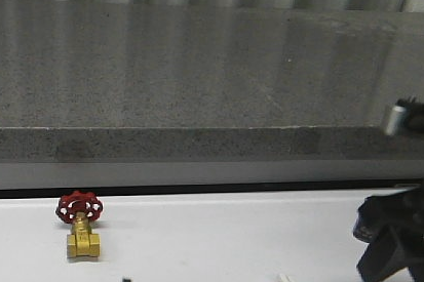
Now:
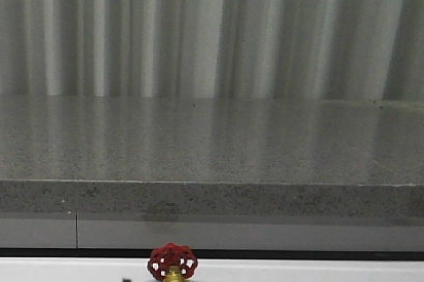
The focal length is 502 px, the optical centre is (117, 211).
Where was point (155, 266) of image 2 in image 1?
[63, 210]
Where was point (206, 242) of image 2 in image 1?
[110, 180]
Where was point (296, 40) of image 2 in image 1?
out of view
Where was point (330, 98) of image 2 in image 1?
[243, 6]
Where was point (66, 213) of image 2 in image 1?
out of view
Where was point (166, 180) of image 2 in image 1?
[72, 126]
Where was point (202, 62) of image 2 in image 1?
out of view
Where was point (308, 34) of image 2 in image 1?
out of view
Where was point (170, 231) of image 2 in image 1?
[79, 171]
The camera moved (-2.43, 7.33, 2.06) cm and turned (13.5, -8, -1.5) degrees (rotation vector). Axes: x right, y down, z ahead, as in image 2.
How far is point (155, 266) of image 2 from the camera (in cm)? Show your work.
In image 1: (63, 210)
Lens distortion: small
With the camera's turn undone = (63, 210) rotated by (-13.5, 8, 1.5) degrees = (132, 330)
Parallax in y = 330 - 266 = 64 px
Pixels from centre = 330 - 211 = 119 px
Depth = (focal length * move down - pixels from centre * move ahead) / parallax = (502 * 7.33 - 119 * 2.06) / 64 = (3679.66 - 245.14) / 64 = 3434.52 / 64 = 53.7 cm
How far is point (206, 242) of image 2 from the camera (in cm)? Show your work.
In image 1: (110, 180)
Lens distortion: small
With the camera's turn undone = (110, 180) rotated by (-13.5, 8, 1.5) degrees = (180, 300)
Parallax in y = 300 - 242 = 58 px
Pixels from centre = 300 - 211 = 89 px
Depth = (focal length * move down - pixels from centre * move ahead) / parallax = (502 * 7.33 - 89 * 2.06) / 58 = (3679.66 - 183.34) / 58 = 3496.32 / 58 = 60.3 cm
